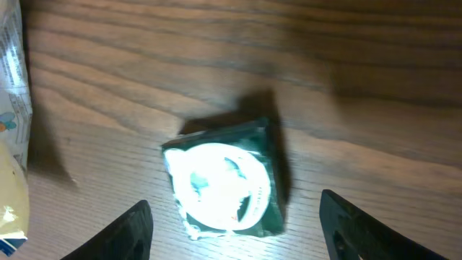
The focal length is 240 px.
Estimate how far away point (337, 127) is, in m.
0.133
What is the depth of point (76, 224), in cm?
20.6
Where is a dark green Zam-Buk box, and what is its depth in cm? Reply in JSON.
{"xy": [220, 161], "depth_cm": 12.7}
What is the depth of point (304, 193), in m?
0.148
